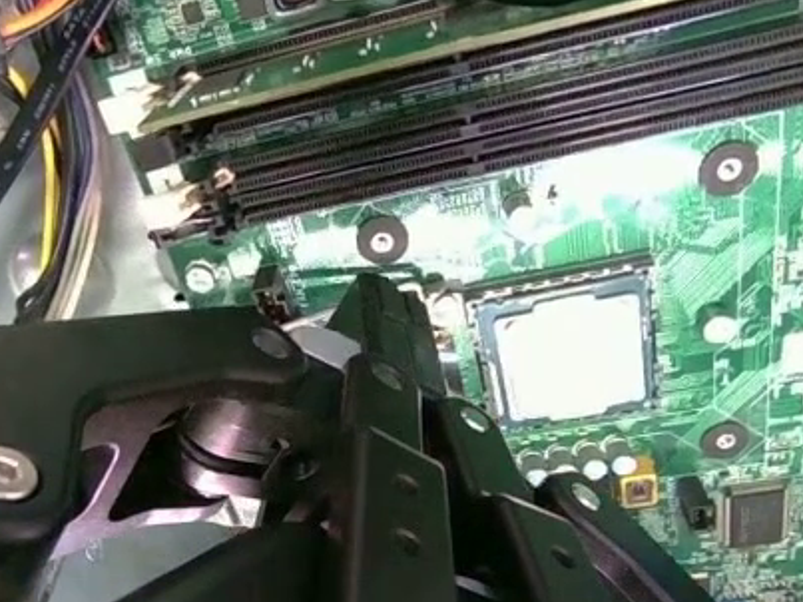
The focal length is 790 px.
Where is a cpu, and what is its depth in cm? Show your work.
Position in the image: (570, 349)
Opposite edges: (489, 368), (650, 336)
Size in pixels = √((650 − 489)² + (368 − 336)²) = 164 px
Physical size ≈ 3.8 cm
Distance from the camera = focal length × physical size ÷ size in pixels = 790 × 3.8 ÷ 164 = 18.3 cm
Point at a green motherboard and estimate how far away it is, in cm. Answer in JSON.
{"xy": [764, 260], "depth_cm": 17.7}
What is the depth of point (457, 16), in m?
0.134
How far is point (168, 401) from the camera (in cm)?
9.8
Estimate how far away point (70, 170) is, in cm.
16.6
